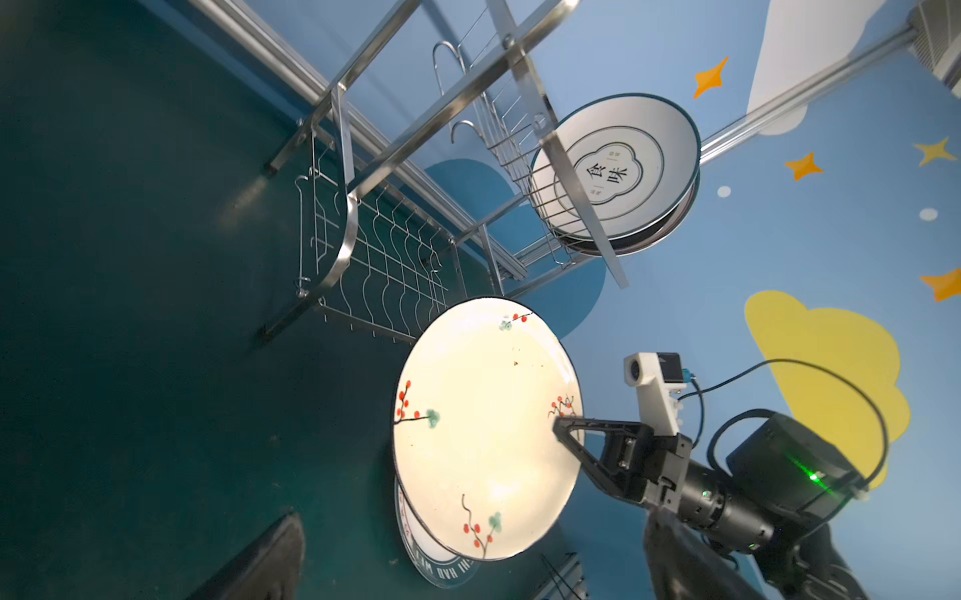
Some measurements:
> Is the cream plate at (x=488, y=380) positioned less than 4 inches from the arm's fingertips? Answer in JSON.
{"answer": false}
